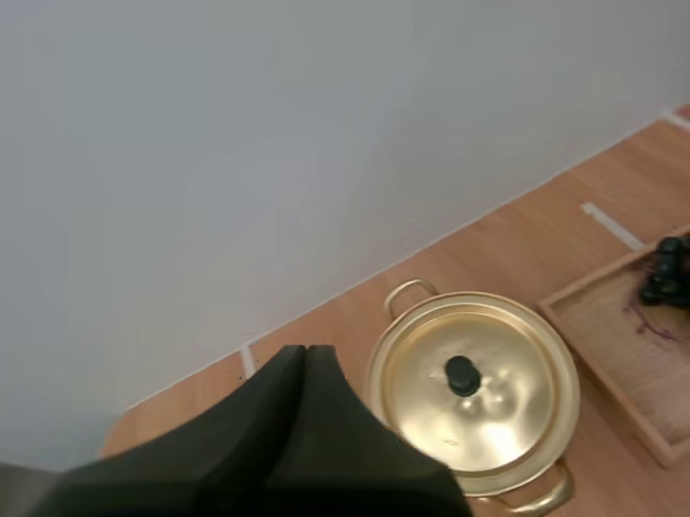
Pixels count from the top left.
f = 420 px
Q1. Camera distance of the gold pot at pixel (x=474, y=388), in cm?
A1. 33.4 cm.

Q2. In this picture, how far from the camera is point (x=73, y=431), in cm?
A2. 54.0 cm.

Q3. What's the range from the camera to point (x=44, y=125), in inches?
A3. 11.5 in.

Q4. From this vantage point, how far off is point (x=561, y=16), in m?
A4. 0.381 m.

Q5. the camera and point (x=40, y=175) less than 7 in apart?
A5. No.

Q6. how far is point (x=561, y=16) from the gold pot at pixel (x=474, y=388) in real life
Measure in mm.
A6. 343 mm.

